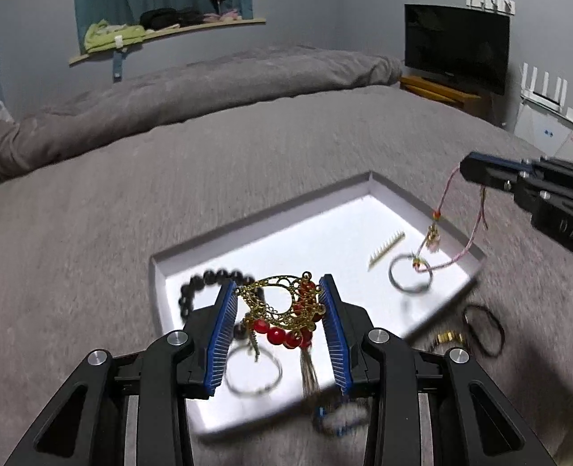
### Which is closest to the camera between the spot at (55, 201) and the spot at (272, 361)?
I'd say the spot at (272, 361).

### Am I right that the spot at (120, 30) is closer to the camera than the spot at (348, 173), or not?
no

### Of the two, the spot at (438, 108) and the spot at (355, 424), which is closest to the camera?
Should be the spot at (355, 424).

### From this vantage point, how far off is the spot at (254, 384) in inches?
Maybe 8 inches.

